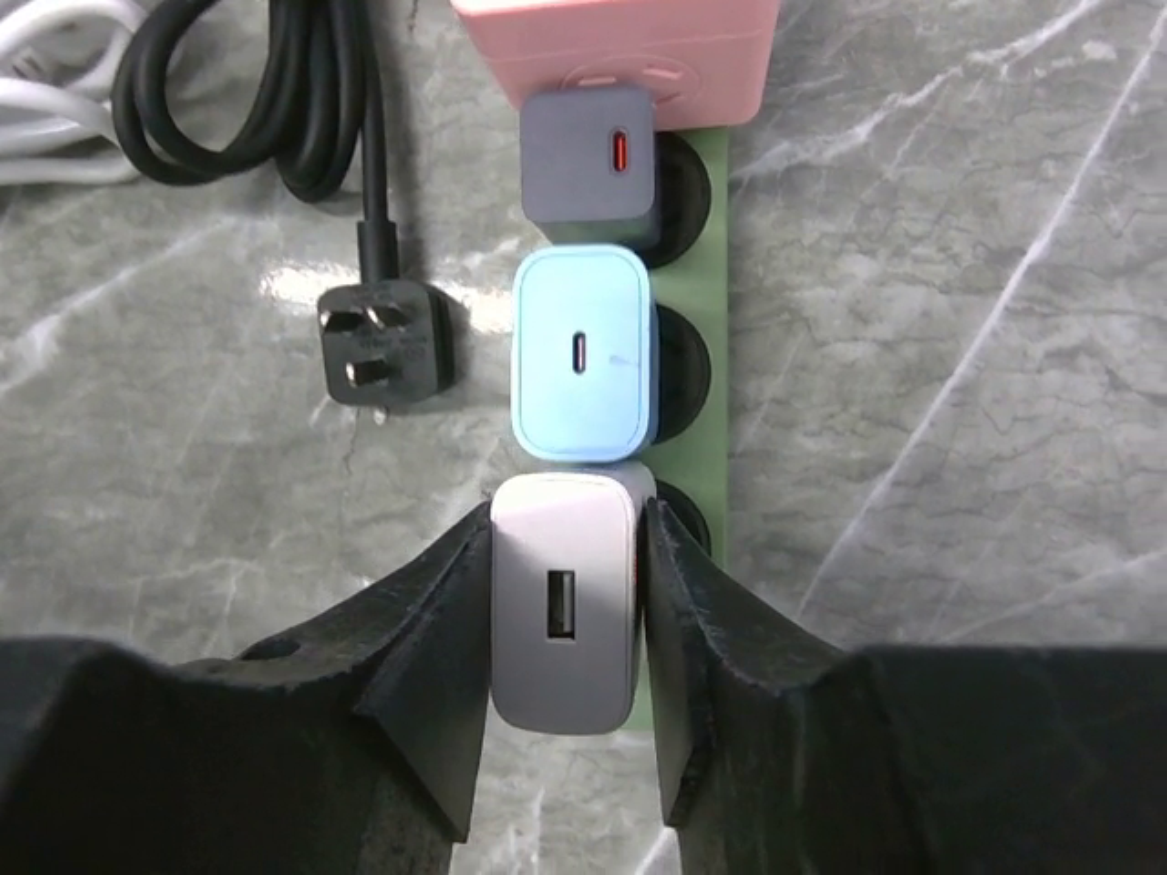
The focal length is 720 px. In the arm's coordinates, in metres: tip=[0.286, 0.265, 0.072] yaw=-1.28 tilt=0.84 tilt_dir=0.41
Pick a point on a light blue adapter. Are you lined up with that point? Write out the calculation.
Light blue adapter: at (584, 356)
Spot straight below the gripper: (571, 522)
Error right in the image ≈ 0.004 m
Error up in the image ≈ 0.034 m
Image right, in the arm's axes = (cos(yaw), sin(yaw)) = (cos(-1.28), sin(-1.28)) = (0.287, -0.958)
Image up, in the arm's axes = (-sin(yaw), cos(yaw)) = (0.958, 0.287)
Move = error right × image right + error up × image up = 0.004 × (0.287, -0.958) + 0.034 × (0.958, 0.287) = (0.034, 0.006) m
New position = tip + move = (0.286, 0.265) + (0.034, 0.006) = (0.320, 0.271) m
Length of the move = √(0.034² + 0.006²) = 0.035 m
Lined up (within 0.02 m)? 0.035 ≥ 0.02, so no
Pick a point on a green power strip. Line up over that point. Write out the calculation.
Green power strip: at (710, 440)
Spot straight below the gripper: (571, 522)
Error right in the image ≈ 0.029 m
Error up in the image ≈ 0.015 m
Image right, in the arm's axes = (cos(yaw), sin(yaw)) = (cos(-1.28), sin(-1.28)) = (0.287, -0.958)
Image up, in the arm's axes = (-sin(yaw), cos(yaw)) = (0.958, 0.287)
Move = error right × image right + error up × image up = 0.029 × (0.287, -0.958) + 0.015 × (0.958, 0.287) = (0.023, -0.023) m
New position = tip + move = (0.286, 0.265) + (0.023, -0.023) = (0.309, 0.242) m
Length of the move = √(0.023² + (-0.023)²) = 0.033 m
Lined up already (within 0.02 m)? 0.033 ≥ 0.02, so no
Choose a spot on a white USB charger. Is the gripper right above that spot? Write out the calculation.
White USB charger: at (568, 549)
Spot straight below the gripper: (571, 522)
Error right in the image ≈ 0.004 m
Error up in the image ≈ -0.001 m
Image right, in the arm's axes = (cos(yaw), sin(yaw)) = (cos(-1.28), sin(-1.28)) = (0.287, -0.958)
Image up, in the arm's axes = (-sin(yaw), cos(yaw)) = (0.958, 0.287)
Move = error right × image right + error up × image up = 0.004 × (0.287, -0.958) + (-0.001) × (0.958, 0.287) = (0.000, -0.004) m
New position = tip + move = (0.286, 0.265) + (0.000, -0.004) = (0.286, 0.261) m
Length of the move = √(0.000² + (-0.004)²) = 0.004 m
Lined up (within 0.02 m)? 0.004 < 0.02, so yes
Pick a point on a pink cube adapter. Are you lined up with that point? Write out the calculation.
Pink cube adapter: at (620, 41)
Spot straight below the gripper: (571, 522)
Error right in the image ≈ 0.012 m
Error up in the image ≈ 0.092 m
Image right, in the arm's axes = (cos(yaw), sin(yaw)) = (cos(-1.28), sin(-1.28)) = (0.287, -0.958)
Image up, in the arm's axes = (-sin(yaw), cos(yaw)) = (0.958, 0.287)
Move = error right × image right + error up × image up = 0.012 × (0.287, -0.958) + 0.092 × (0.958, 0.287) = (0.092, 0.015) m
New position = tip + move = (0.286, 0.265) + (0.092, 0.015) = (0.378, 0.280) m
Length of the move = √(0.092² + 0.015²) = 0.093 m
Lined up (within 0.02 m)? 0.093 ≥ 0.02, so no
